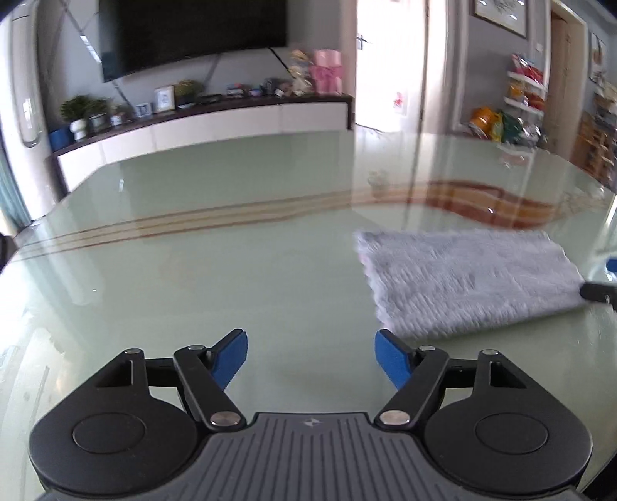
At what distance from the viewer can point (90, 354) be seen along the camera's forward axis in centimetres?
15.8

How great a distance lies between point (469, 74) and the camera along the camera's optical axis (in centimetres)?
159.2

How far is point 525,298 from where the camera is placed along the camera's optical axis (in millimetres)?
182

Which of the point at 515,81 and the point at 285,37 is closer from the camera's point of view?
the point at 285,37

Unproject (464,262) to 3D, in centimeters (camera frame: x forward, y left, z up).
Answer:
(21.6, -12.7, 0.3)

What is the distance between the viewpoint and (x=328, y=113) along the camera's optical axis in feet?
4.823

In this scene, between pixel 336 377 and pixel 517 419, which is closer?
pixel 517 419

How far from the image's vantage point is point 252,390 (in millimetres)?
150

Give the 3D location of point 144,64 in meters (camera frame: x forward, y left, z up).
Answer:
(1.239, 1.046, 1.264)

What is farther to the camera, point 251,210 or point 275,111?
point 275,111

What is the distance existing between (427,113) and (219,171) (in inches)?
86.58

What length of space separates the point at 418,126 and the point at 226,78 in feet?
5.176

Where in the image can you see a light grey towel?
[467, 281]

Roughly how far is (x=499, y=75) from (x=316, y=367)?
2.609 meters

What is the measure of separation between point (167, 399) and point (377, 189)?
31.3 centimetres

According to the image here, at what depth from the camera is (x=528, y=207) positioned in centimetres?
32.9

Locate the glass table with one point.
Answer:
(231,270)

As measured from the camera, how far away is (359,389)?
0.150 meters

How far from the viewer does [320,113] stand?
57.66 inches
